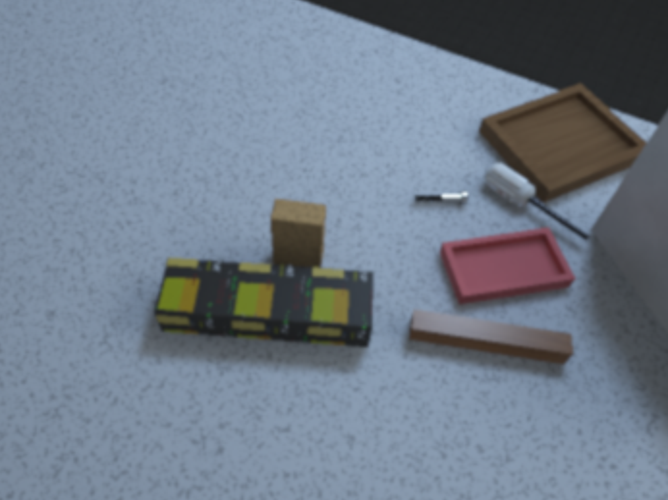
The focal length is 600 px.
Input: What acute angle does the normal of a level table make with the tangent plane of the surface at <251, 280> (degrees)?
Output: 90°
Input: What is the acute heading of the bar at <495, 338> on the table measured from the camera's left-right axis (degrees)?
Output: 8°
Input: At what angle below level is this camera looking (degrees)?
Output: 55°
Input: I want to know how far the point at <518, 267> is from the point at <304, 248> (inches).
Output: 6.7 inches
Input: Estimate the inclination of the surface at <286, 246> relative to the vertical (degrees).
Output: 0°
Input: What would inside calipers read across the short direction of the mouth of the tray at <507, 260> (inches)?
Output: 1.5 inches
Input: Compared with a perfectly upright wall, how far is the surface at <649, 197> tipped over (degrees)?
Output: 0°
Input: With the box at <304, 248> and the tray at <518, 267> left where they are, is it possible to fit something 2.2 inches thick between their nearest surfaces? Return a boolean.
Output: True
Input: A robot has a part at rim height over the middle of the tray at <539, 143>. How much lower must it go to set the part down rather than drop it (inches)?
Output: 0.3 inches
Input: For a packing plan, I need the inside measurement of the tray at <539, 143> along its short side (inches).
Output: 3.1 inches
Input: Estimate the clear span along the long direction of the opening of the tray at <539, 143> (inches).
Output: 3.9 inches
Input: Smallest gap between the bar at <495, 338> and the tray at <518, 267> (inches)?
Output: 0.8 inches
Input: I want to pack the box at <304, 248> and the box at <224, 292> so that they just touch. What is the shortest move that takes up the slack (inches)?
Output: 0.6 inches
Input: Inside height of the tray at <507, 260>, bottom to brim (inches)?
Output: 0.3 inches
